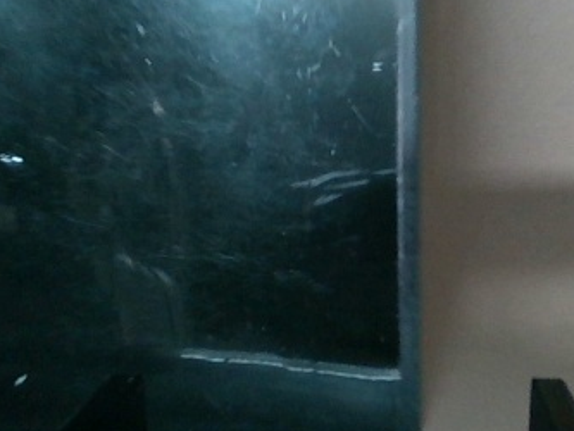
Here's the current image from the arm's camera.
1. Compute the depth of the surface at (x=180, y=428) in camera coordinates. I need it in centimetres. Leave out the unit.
27.4
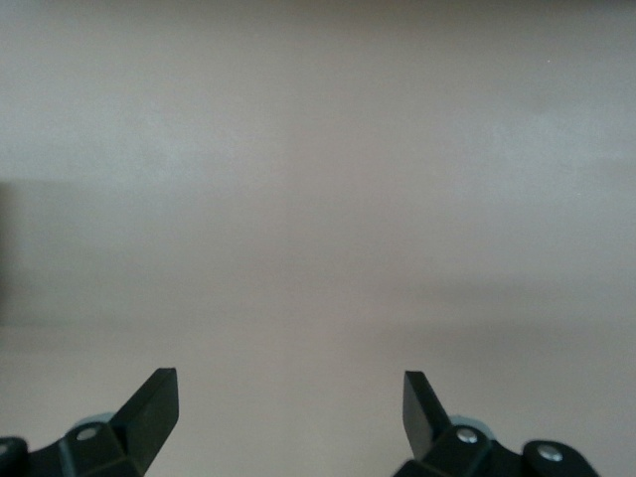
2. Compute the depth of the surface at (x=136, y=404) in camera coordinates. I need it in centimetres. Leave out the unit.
12.1
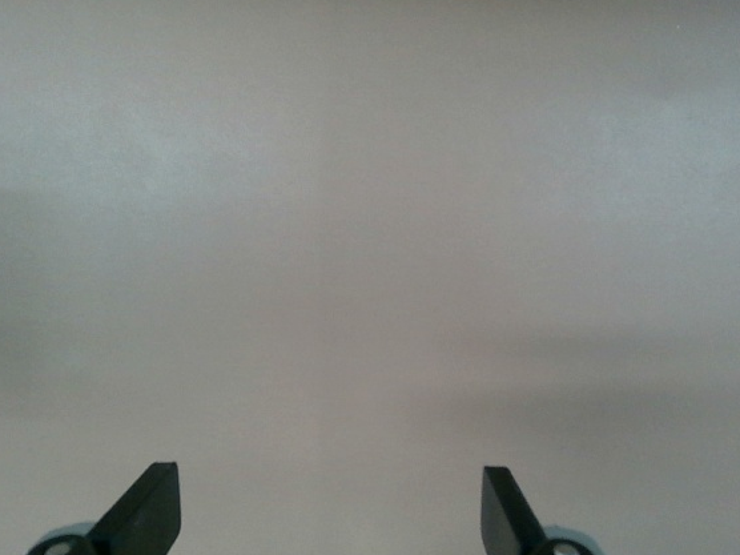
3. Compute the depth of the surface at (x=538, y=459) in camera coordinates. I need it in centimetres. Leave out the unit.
57.0
